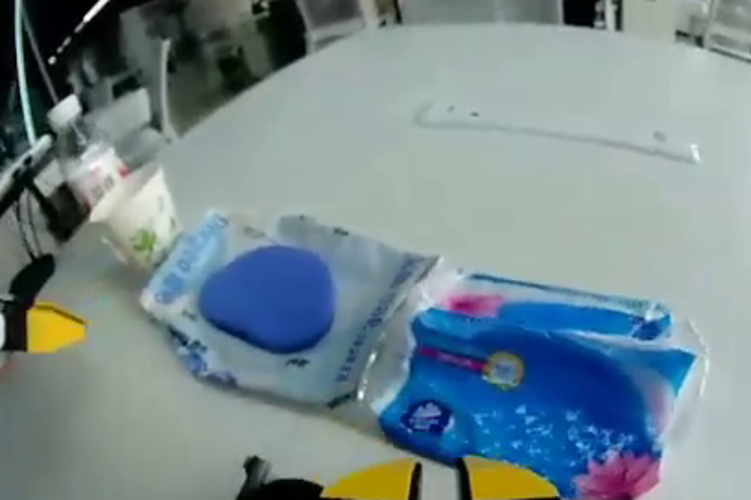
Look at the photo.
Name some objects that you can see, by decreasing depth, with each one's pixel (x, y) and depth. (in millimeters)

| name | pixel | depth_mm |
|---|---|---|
| paper cup | [139, 220] | 237 |
| white blue plastic packet | [371, 277] | 233 |
| blue rounded object | [281, 299] | 228 |

